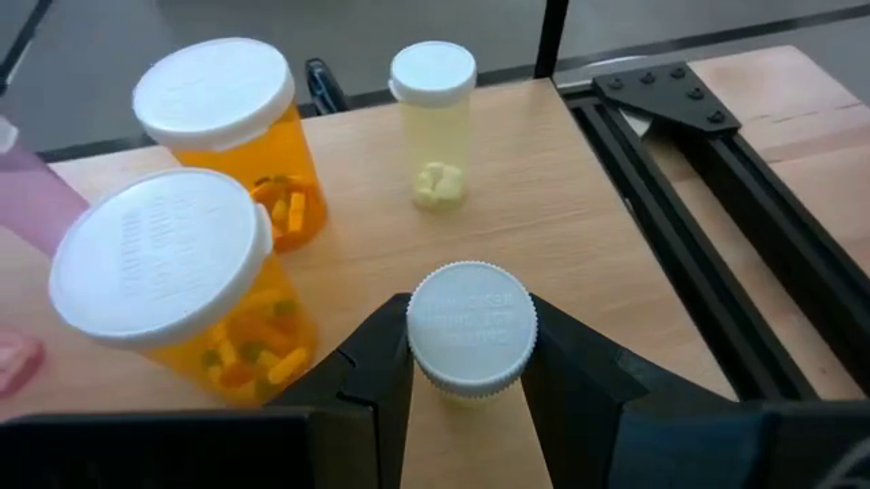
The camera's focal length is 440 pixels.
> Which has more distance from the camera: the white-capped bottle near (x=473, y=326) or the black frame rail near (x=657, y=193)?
the black frame rail
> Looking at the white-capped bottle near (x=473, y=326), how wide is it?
approx. 2.4 cm
